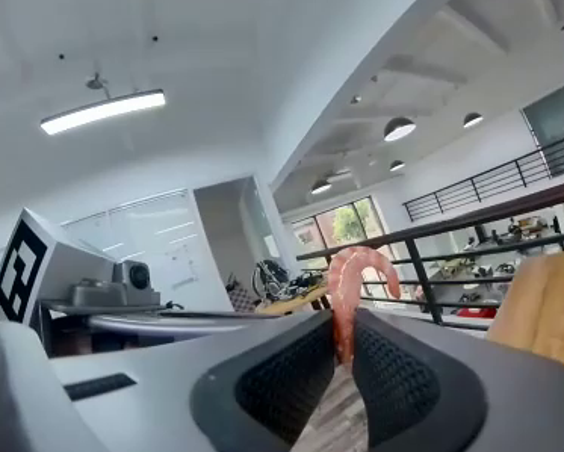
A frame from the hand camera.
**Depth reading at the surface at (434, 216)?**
~6.16 m

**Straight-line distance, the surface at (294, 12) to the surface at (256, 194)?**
~2.34 m

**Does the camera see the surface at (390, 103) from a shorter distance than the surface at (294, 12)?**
no

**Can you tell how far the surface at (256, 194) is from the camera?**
~3.39 m

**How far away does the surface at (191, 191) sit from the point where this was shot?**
~3.05 m

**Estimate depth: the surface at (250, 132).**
~3.35 m

